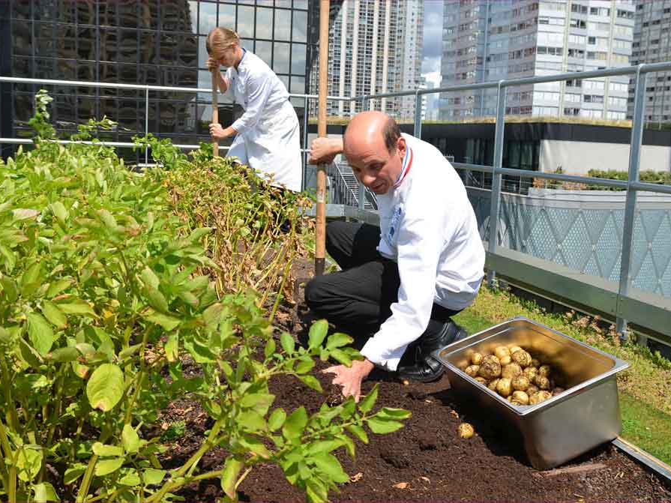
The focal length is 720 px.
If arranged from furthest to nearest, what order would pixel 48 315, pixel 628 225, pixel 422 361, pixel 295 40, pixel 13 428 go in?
pixel 295 40, pixel 628 225, pixel 422 361, pixel 13 428, pixel 48 315

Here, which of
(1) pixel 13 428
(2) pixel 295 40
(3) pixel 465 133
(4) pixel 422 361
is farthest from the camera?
(2) pixel 295 40

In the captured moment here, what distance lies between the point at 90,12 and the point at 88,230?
19.6 m

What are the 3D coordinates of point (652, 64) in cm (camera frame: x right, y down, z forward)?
(195, -115, 440)

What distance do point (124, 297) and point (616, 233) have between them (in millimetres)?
4346

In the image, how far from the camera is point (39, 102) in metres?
5.22

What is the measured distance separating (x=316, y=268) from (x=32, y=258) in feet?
9.12

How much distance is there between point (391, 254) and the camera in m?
3.58

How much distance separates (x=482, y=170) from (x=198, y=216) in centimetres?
308

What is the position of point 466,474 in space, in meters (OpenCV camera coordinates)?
(0.46, 0.77, 2.49)

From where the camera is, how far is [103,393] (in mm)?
1382

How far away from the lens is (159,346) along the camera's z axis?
6.63 ft

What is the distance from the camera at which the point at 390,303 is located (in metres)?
3.65

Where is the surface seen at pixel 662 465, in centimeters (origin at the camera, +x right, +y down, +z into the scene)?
(117, 76, 256)

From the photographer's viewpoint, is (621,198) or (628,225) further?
(621,198)

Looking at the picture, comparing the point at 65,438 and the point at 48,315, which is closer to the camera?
the point at 48,315

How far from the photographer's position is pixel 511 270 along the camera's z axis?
562 centimetres

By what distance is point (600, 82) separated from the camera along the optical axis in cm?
682

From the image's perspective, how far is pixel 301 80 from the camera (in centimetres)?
2030

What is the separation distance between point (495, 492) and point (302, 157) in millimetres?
8088

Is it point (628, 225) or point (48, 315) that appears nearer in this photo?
point (48, 315)

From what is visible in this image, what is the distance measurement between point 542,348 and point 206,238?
1.86 m

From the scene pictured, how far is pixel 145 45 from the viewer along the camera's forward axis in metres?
19.8
